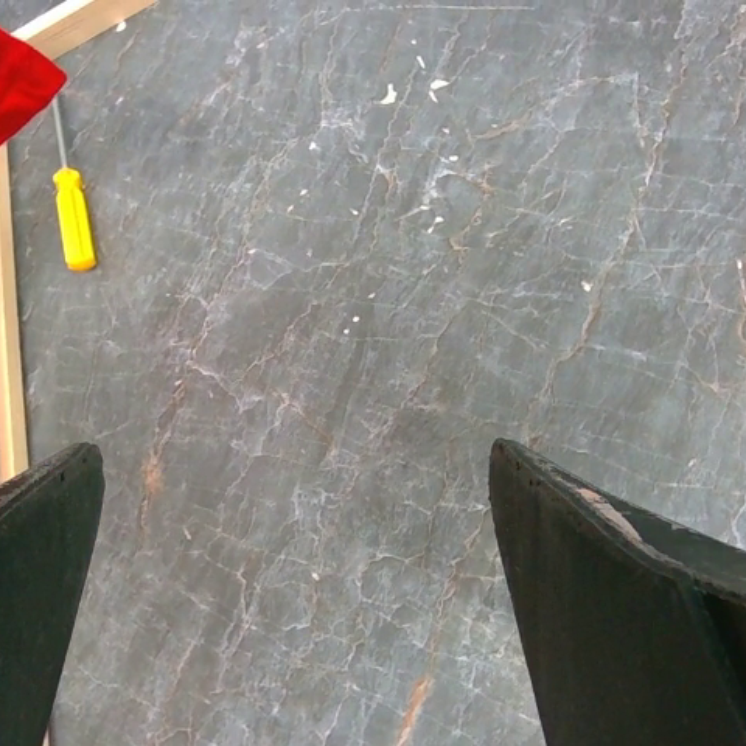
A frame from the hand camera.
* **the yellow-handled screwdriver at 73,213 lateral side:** Left.
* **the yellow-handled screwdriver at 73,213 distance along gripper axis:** 24.4 centimetres.
